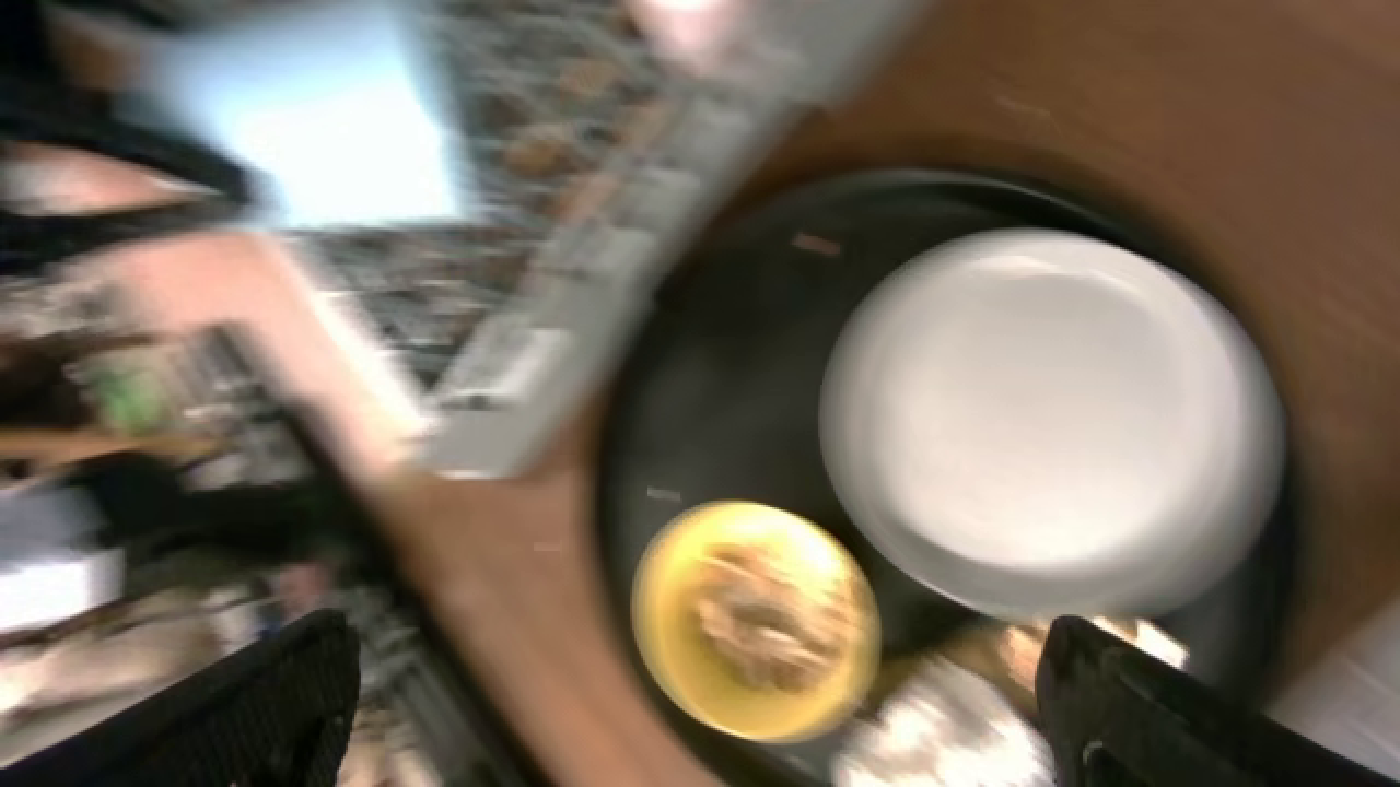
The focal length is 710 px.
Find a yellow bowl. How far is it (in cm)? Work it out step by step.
Position in the image: (760, 713)
Endpoints: (755, 503), (755, 739)
Apparent span = 739 - 503 = 236 px
Physical span ~ 12.1 cm
Distance = focal length * physical span / apparent span = 710 * 12.1 / 236 = 36.4 cm
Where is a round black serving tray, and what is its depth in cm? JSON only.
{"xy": [712, 414], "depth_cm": 42.7}
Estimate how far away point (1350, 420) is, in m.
0.315
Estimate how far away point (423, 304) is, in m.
0.501
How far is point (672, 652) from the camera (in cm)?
39.1
